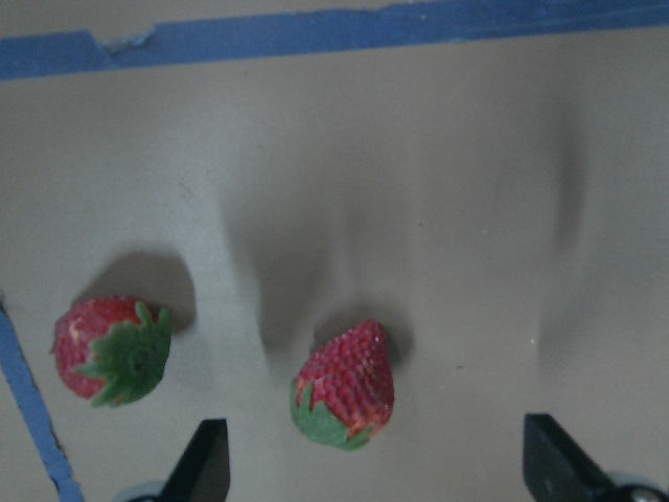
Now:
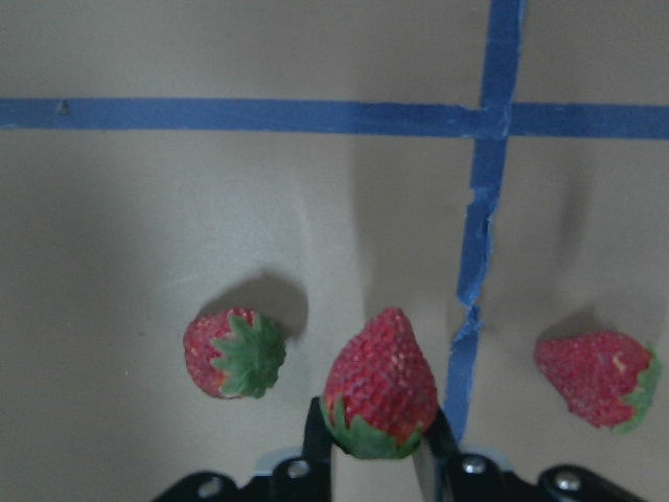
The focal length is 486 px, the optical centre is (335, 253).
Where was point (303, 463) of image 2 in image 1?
on the gripper
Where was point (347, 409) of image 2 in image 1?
moved
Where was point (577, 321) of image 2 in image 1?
[101, 287]
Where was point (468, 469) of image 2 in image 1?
on the gripper
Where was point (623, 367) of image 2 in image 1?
[81, 335]
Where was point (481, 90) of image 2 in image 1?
out of view
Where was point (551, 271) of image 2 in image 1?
[46, 236]
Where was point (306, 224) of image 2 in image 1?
out of view
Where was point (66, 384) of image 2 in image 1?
out of view
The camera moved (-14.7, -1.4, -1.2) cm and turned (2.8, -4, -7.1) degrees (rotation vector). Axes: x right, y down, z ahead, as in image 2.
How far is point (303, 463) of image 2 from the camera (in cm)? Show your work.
Same point in image 1: it moves with the camera, so can't triangulate
Estimated depth ≈ 11.4 cm
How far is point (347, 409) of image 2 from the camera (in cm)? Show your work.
Same point in image 1: it moved, so can't triangulate
Estimated depth ≈ 12.4 cm
